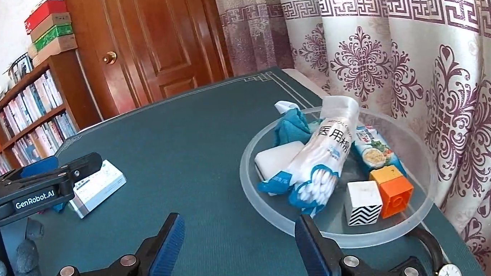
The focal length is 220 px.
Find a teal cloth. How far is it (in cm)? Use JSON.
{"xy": [292, 128], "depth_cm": 24.7}
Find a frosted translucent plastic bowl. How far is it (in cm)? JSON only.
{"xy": [402, 140], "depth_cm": 22.9}
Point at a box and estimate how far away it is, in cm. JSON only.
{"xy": [97, 187], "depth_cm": 29.2}
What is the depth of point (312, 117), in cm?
30.9
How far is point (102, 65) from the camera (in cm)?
93.8
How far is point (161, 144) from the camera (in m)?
0.40
